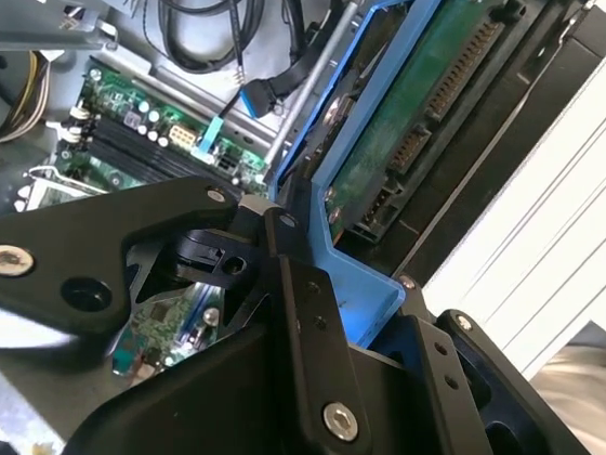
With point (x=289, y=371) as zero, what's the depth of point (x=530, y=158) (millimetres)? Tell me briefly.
305 millimetres, approximately.
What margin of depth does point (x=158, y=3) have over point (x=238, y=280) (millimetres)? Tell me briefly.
by 207 millimetres
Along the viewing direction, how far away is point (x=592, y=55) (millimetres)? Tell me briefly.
Its depth is about 180 millimetres.
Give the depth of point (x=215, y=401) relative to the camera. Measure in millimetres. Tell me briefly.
It's 65 millimetres away.
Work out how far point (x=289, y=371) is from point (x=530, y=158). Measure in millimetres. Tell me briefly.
Looks like 376 millimetres.
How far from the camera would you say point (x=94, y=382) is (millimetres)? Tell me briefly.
65 millimetres from the camera.
